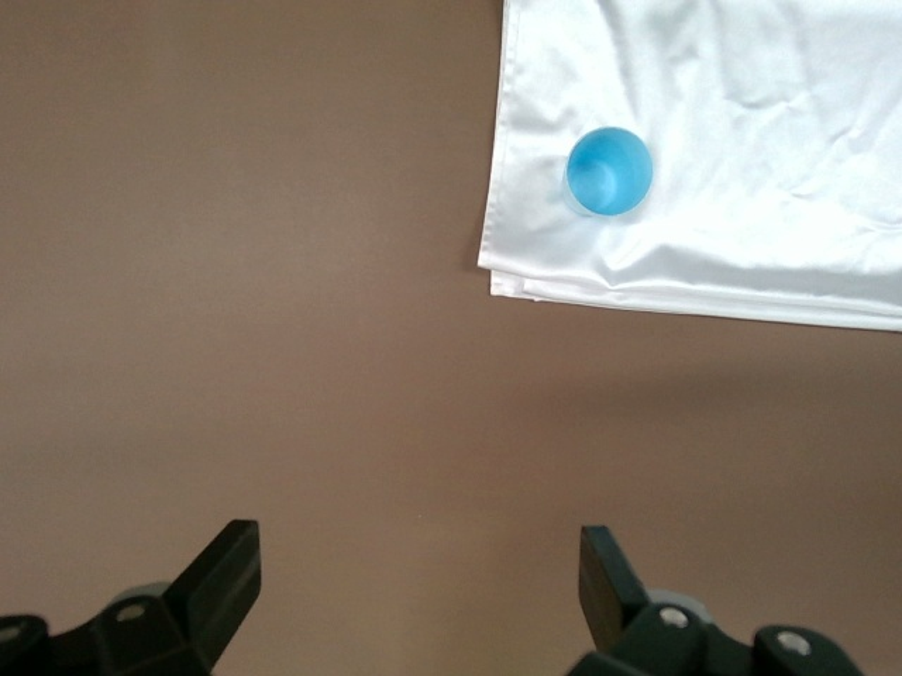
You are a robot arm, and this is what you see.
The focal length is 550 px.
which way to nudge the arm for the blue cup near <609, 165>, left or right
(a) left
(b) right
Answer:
(b) right
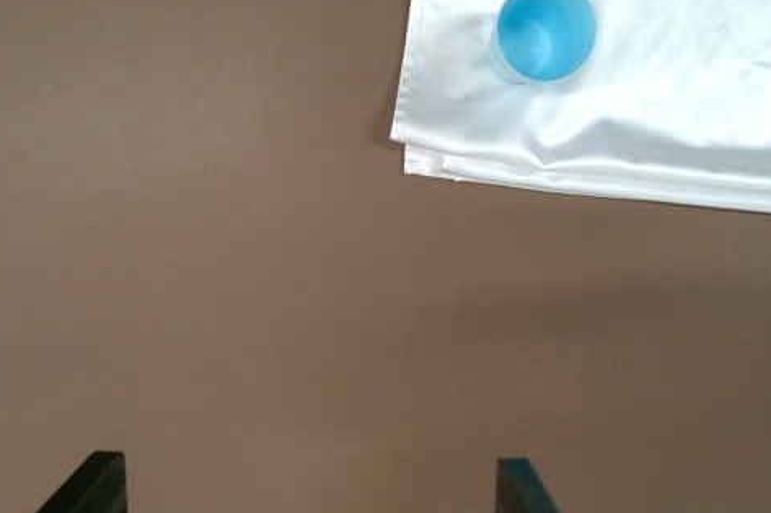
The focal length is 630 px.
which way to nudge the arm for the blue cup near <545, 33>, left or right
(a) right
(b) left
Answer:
(a) right
